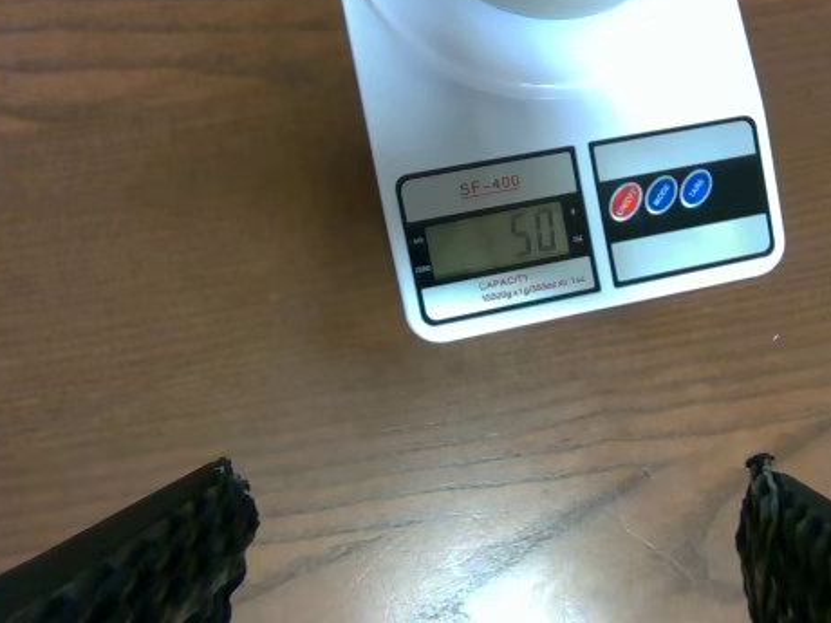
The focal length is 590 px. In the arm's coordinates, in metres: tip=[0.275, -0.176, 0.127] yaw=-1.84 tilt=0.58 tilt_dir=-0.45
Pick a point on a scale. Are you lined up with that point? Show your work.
Scale: pixel (571, 138)
Spot straight below the gripper: (457, 424)
Gap right in the picture ≈ 0.039 m
Gap up in the picture ≈ 0.107 m
Picture right, in the arm's axes = (cos(yaw), sin(yaw)) = (cos(-1.84), sin(-1.84)) = (-0.266, -0.964)
Picture up, in the arm's axes = (-sin(yaw), cos(yaw)) = (0.964, -0.266)
Move = gap right × picture right + gap up × picture up = 0.039 × (-0.266, -0.964) + 0.107 × (0.964, -0.266) = (0.093, -0.066) m
Goal = tip + move = (0.275, -0.176) + (0.093, -0.066) = (0.368, -0.242) m
Length of the move = √(0.093² + (-0.066)²) = 0.114 m
Lined up (within 0.02 m)? 0.114 ≥ 0.02, so no
